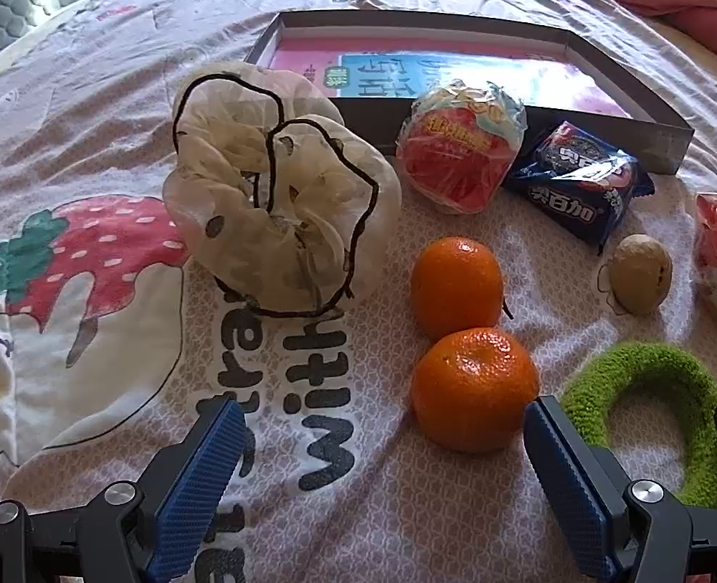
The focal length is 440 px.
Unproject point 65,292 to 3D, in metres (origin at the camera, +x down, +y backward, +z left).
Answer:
(0.001, -0.169, 0.133)

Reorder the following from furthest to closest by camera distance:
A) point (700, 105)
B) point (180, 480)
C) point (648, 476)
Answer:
1. point (700, 105)
2. point (648, 476)
3. point (180, 480)

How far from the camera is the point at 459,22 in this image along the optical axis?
0.38 m

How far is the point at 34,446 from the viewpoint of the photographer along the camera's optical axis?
12.7 cm

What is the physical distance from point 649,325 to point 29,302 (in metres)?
0.28

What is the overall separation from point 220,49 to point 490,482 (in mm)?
406

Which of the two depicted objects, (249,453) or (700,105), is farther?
(700,105)

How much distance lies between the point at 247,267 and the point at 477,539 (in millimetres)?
119

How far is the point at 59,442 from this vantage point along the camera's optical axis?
0.13 m

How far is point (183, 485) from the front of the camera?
0.260 ft

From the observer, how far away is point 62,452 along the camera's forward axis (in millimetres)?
124

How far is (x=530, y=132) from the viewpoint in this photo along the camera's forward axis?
8.73 inches

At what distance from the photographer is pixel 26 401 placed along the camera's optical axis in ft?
0.45

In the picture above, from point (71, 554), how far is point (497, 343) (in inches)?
5.01

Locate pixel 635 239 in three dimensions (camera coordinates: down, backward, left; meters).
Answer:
(-0.022, -0.165, -0.120)

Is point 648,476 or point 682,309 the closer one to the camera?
point 648,476

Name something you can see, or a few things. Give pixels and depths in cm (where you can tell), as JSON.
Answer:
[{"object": "blue cookie packet", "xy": [583, 184], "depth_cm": 18.2}, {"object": "cream scrunchie", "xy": [281, 195], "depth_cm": 16.4}, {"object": "shallow grey box", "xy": [647, 138], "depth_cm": 22.8}, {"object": "brown round fruit", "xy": [641, 272], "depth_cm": 15.9}, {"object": "green fuzzy ring", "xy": [654, 410]}]

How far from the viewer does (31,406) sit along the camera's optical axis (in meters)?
0.14
